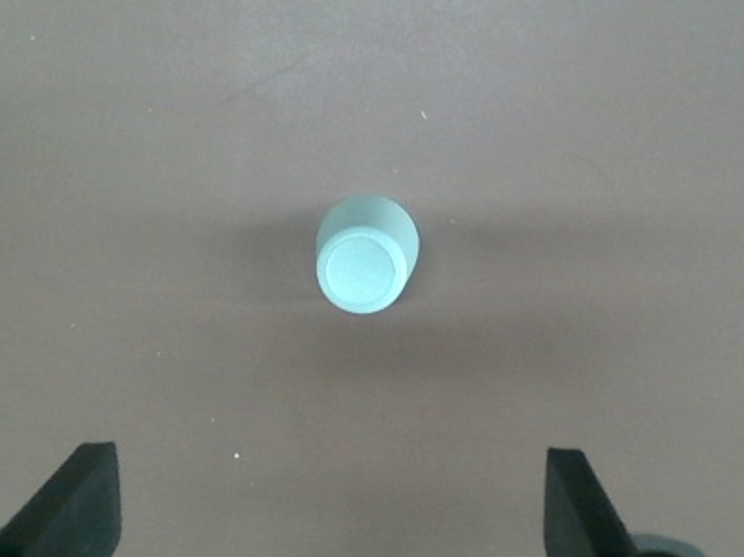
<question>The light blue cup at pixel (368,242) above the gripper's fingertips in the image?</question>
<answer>Yes.</answer>
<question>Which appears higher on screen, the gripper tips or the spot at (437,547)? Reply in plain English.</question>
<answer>The gripper tips are higher in the frame.</answer>
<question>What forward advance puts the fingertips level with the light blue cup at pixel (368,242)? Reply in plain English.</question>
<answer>The along-axis distance from the fingertips to the light blue cup at pixel (368,242) works out to 289 millimetres.</answer>
